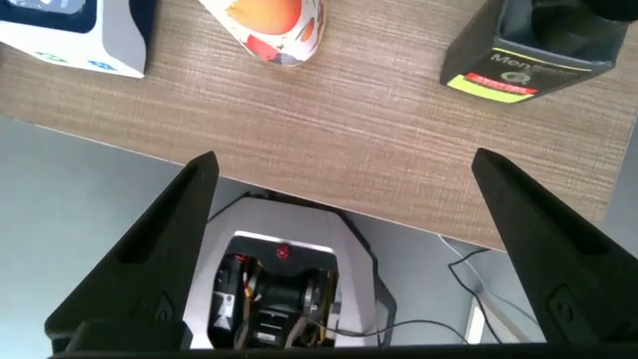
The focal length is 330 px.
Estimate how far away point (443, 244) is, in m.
0.992
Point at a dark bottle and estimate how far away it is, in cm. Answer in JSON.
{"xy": [527, 50], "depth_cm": 16.3}
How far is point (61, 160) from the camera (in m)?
1.084
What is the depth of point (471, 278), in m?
0.982
